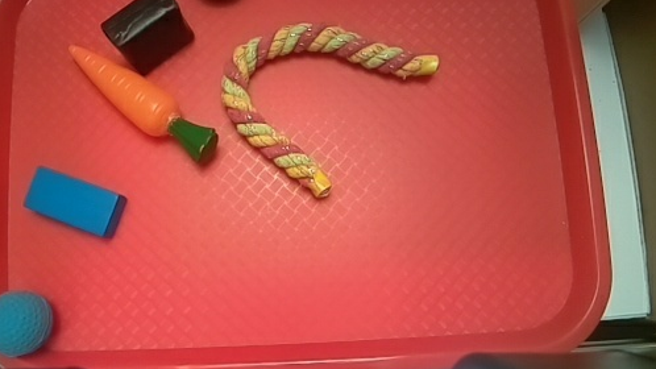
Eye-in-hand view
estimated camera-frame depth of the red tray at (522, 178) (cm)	28.4
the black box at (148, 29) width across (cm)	4.6
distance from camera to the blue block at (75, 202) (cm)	27.9
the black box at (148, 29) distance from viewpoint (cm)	26.7
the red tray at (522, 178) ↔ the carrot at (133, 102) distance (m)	0.262
